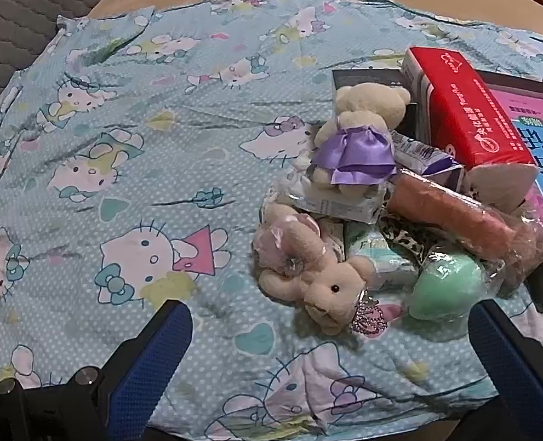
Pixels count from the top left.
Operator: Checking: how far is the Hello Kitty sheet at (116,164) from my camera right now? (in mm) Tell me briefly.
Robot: The z-distance from the camera to the Hello Kitty sheet at (116,164) is 343 mm.
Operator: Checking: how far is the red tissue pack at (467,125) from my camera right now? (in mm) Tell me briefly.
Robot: The z-distance from the camera to the red tissue pack at (467,125) is 224 mm.
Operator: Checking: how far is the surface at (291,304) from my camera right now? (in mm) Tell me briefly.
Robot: The z-distance from the camera to the surface at (291,304) is 243 mm.
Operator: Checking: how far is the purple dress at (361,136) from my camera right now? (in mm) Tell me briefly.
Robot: The z-distance from the camera to the purple dress at (361,136) is 223 mm.
